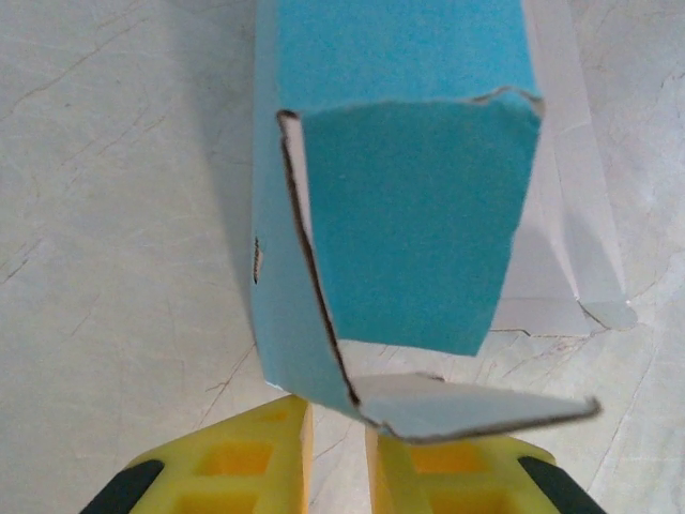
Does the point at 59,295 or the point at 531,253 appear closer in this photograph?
the point at 59,295

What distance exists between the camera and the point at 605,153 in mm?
266

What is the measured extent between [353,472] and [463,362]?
0.227 ft

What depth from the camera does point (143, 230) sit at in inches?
6.17

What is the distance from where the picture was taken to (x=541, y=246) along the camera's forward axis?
0.744ft

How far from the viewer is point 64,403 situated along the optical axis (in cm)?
13.5

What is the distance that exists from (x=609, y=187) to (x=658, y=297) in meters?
0.072

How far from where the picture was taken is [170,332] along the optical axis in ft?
0.497

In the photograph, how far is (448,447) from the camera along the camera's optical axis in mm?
72

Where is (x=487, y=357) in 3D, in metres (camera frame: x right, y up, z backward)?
(0.071, -0.046, -0.197)

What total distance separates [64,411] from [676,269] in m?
0.333

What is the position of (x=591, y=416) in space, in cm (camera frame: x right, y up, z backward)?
(12.6, -7.8, -20.5)

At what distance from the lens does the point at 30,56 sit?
0.515 feet

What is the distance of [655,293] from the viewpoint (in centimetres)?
25.1

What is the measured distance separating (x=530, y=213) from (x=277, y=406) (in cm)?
19.6

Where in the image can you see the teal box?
(407,214)

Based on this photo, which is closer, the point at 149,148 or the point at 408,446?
the point at 408,446
